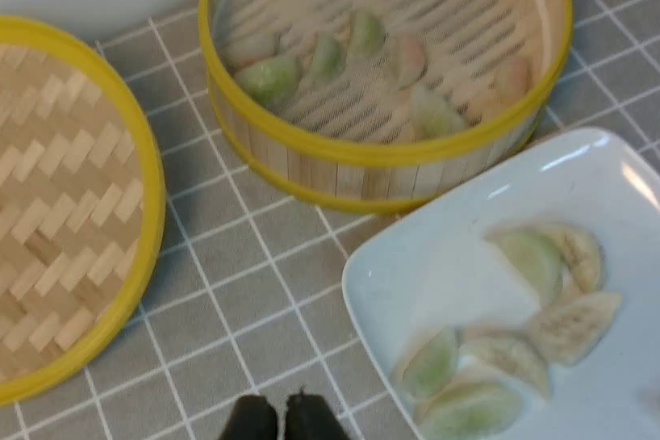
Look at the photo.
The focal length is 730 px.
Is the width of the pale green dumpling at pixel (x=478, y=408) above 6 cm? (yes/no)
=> No
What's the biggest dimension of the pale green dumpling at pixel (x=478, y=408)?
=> About 6.3 cm
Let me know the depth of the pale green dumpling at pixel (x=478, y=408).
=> About 42.5 cm
